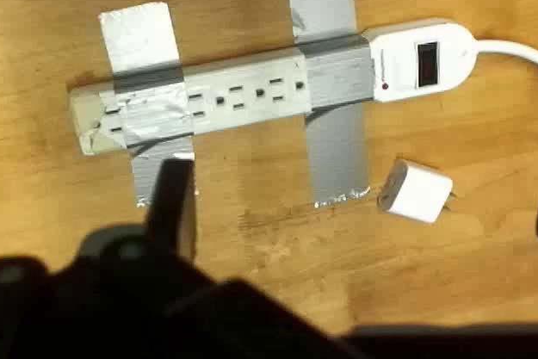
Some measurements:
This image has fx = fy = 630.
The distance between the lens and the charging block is 50 centimeters.
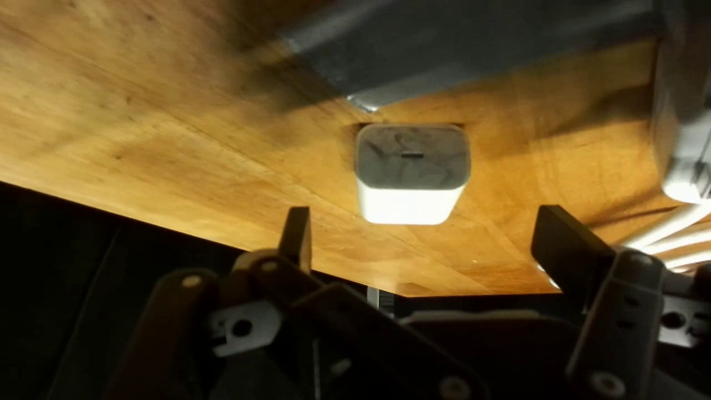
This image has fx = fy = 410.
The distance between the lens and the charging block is 14 centimeters.
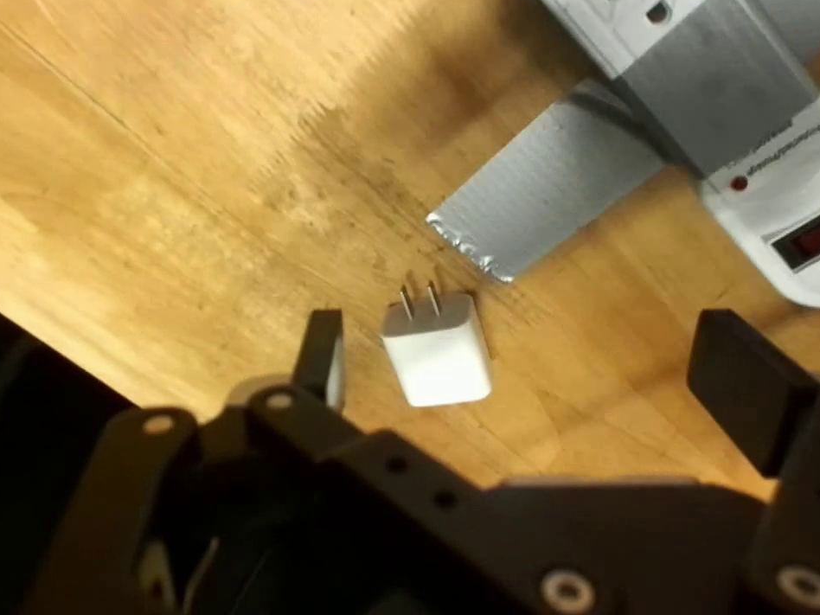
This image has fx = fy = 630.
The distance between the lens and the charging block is 28 centimeters.
